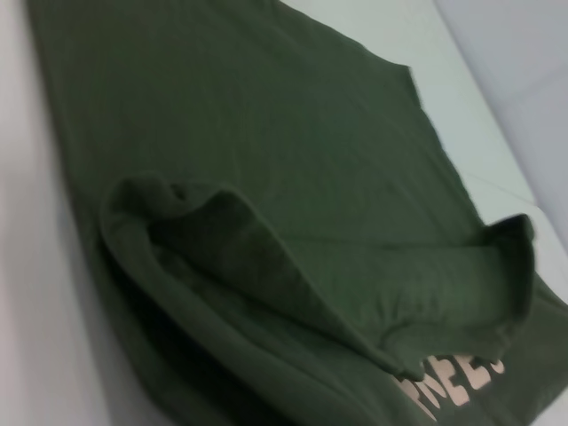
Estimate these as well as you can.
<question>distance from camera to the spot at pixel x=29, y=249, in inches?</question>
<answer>8.4</answer>
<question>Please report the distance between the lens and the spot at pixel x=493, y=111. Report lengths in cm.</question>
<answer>94.0</answer>
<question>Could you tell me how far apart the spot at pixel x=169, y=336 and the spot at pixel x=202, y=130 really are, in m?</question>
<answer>0.143</answer>
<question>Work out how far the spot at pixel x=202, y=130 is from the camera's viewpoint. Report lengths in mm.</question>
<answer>331</answer>
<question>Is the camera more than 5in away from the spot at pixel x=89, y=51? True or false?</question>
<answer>True.</answer>
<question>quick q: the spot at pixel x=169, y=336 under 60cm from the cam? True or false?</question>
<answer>True.</answer>
